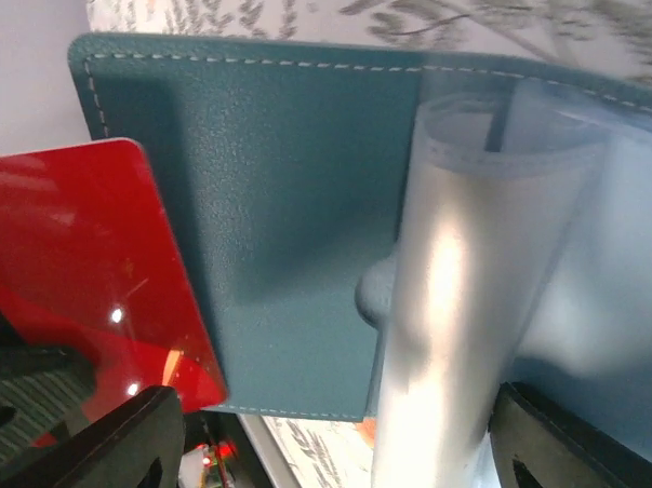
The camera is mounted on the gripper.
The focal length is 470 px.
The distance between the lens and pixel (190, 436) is 34.1 centimeters.
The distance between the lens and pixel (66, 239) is 8.5 centimeters.
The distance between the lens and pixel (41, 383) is 9.9 centimeters.
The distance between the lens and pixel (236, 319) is 11.1 centimeters.
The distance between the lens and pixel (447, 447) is 9.4 centimeters.
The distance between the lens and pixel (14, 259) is 8.6 centimeters.
